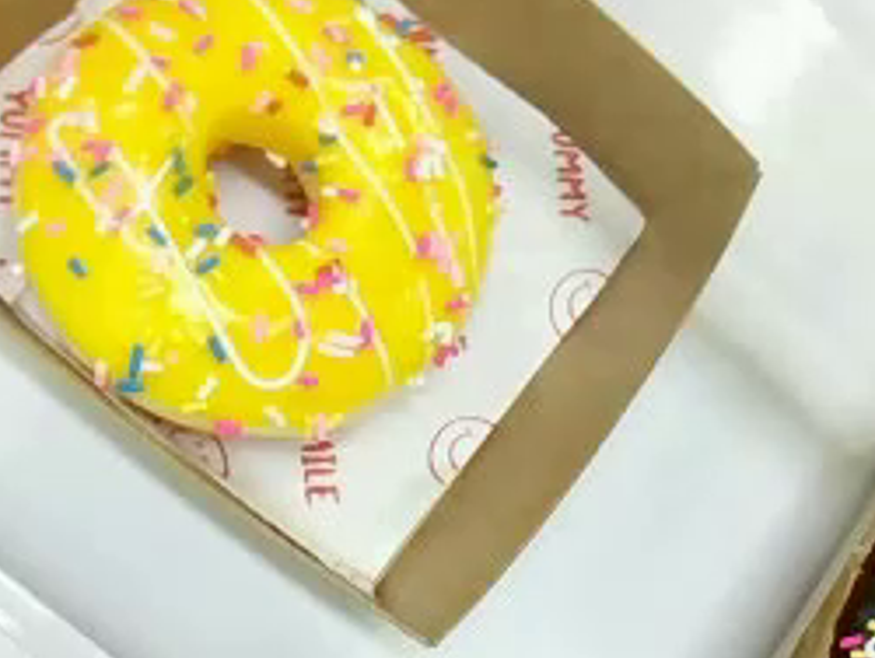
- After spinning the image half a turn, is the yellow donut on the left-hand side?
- no
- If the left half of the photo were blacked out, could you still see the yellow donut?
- no
